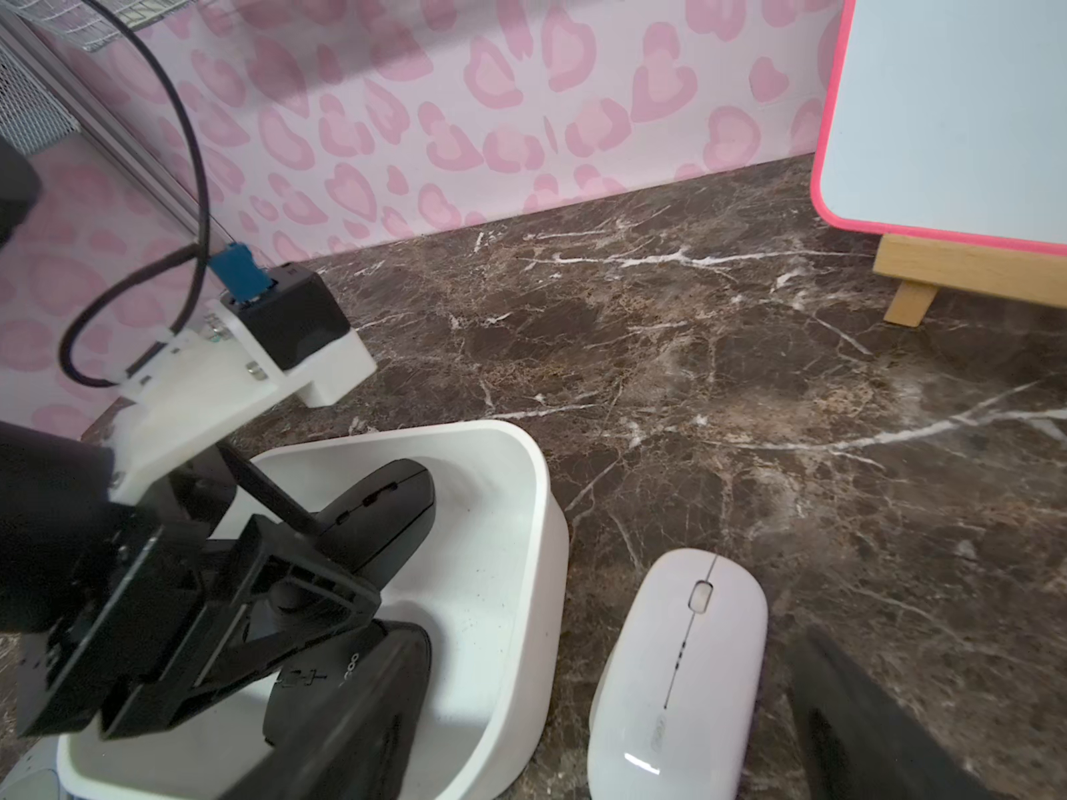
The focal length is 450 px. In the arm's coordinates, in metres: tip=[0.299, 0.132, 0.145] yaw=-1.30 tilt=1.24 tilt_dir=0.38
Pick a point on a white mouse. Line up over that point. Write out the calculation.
White mouse: pixel (683, 665)
Spot straight below the gripper: (686, 742)
Error right in the image: about 0.002 m
Error up in the image: about 0.023 m
Image right, in the arm's axes = (cos(yaw), sin(yaw)) = (cos(-1.30), sin(-1.30)) = (0.267, -0.964)
Image up, in the arm's axes = (-sin(yaw), cos(yaw)) = (0.964, 0.267)
Move = error right * image right + error up * image up = 0.002 * (0.267, -0.964) + 0.023 * (0.964, 0.267) = (0.023, 0.004) m
New position = tip + move = (0.299, 0.132) + (0.023, 0.004) = (0.322, 0.136) m
Length of the move = sqrt(0.023^2 + 0.004^2) = 0.023 m
Lined up to begin with (within 0.02 m)? 0.023 >= 0.02, so no
